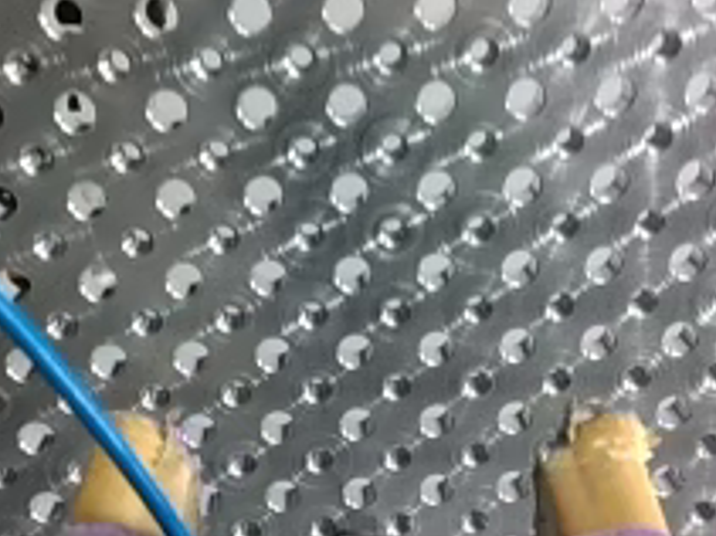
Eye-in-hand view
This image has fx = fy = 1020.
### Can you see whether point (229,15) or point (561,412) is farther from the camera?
Point (561,412).

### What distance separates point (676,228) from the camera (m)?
Around 0.241 m.

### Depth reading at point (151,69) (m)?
Around 0.224 m.

